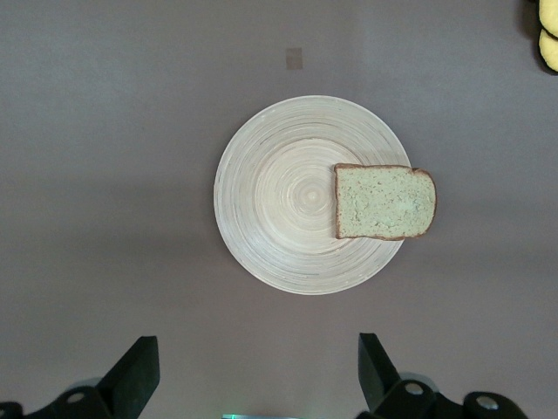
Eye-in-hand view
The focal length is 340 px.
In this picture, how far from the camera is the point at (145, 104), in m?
It's 0.512 m away.
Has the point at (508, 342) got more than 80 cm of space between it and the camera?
No
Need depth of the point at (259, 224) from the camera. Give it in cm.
The camera is 53.7 cm from the point at (259, 224).
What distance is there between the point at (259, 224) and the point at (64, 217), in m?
Roughly 0.325 m.
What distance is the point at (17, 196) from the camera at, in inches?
The point at (17, 196) sits about 21.5 in away.
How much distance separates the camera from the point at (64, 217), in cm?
It's about 55.4 cm away.
